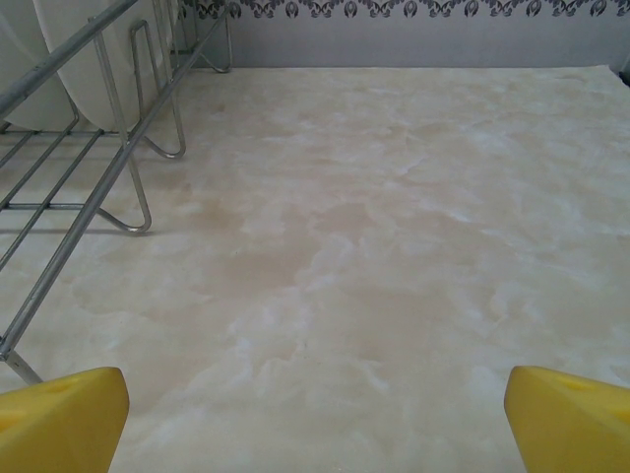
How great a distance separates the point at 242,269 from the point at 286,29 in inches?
11.99

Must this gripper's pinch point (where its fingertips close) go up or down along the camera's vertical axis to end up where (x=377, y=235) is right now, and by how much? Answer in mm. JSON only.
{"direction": "up", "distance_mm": 39}

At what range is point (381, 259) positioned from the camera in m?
0.218

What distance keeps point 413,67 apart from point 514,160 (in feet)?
0.651

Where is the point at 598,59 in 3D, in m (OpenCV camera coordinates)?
(0.296, -0.190, 0.402)

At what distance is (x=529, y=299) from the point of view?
7.82 inches

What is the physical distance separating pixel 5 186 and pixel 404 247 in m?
0.283

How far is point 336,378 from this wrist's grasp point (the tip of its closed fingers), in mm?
83

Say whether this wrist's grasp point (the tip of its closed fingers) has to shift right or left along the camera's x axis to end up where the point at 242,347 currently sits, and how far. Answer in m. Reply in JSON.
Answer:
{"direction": "left", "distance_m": 0.035}

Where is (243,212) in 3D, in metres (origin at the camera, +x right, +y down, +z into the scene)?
(-0.046, -0.018, 0.250)

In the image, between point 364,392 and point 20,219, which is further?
point 20,219

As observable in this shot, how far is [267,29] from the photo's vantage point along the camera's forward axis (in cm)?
40.6

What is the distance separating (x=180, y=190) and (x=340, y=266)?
0.425 feet

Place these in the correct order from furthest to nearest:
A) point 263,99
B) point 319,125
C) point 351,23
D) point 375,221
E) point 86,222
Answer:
point 351,23 → point 263,99 → point 319,125 → point 375,221 → point 86,222

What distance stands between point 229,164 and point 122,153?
0.105m

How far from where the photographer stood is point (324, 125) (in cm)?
32.0

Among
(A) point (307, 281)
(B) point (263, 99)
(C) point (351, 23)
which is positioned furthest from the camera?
(C) point (351, 23)

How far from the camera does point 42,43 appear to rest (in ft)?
0.803

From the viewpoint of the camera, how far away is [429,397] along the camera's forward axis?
16.6 centimetres

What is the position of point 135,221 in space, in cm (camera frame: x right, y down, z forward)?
(-11.7, -1.3, 25.0)

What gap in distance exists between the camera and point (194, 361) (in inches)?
7.18

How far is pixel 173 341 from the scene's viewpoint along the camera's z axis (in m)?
0.191

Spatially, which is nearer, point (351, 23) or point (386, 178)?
point (386, 178)

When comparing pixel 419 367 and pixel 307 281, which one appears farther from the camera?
pixel 307 281

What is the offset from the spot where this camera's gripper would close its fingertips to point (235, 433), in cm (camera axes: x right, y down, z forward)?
(-3.4, 4.5, 6.8)

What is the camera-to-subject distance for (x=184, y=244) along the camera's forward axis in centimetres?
23.4

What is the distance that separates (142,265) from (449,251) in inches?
6.98
